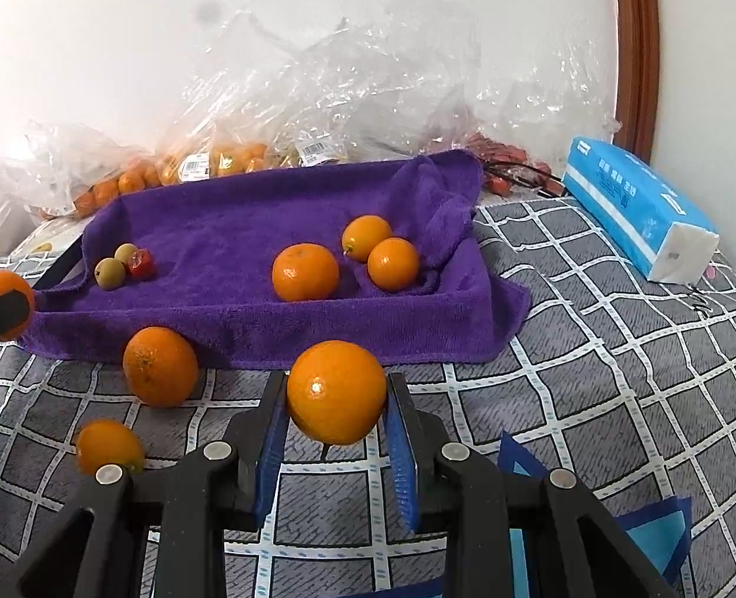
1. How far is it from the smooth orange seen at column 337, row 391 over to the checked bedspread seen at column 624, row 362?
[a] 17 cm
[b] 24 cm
[a] 17 cm
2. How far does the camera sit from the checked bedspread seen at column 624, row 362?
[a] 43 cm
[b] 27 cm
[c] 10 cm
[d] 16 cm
[d] 16 cm
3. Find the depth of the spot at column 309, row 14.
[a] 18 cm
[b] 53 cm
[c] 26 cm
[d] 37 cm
[d] 37 cm
